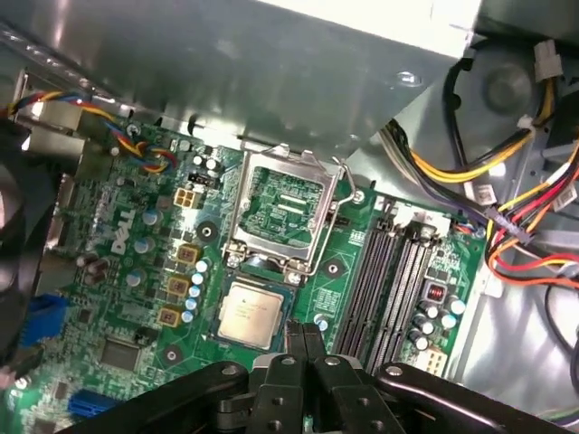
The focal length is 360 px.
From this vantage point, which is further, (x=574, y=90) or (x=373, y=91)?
(x=574, y=90)

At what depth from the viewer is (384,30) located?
0.203 feet

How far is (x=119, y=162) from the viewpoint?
20.4 centimetres

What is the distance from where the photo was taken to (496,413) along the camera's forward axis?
8.6cm

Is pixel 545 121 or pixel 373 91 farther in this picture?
pixel 545 121

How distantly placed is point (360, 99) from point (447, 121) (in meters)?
0.143

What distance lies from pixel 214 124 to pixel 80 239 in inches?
4.01

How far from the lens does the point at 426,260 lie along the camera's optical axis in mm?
201

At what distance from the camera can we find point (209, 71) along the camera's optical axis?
0.109 meters

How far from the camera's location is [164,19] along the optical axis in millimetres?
81

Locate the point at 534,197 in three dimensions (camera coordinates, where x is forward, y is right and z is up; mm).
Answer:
(165, 115, 12)

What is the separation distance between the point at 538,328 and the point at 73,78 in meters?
0.301

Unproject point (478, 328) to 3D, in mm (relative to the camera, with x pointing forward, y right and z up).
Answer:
(222, 119, -65)

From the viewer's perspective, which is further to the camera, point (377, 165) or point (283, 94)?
point (377, 165)

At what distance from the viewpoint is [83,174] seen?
7.20 inches

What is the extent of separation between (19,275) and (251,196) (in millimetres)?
115

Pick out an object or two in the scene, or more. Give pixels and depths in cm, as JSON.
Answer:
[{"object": "cpu", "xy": [247, 312], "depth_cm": 20.0}, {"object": "motherboard", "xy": [137, 270], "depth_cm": 20.5}]

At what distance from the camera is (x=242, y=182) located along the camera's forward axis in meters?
0.184
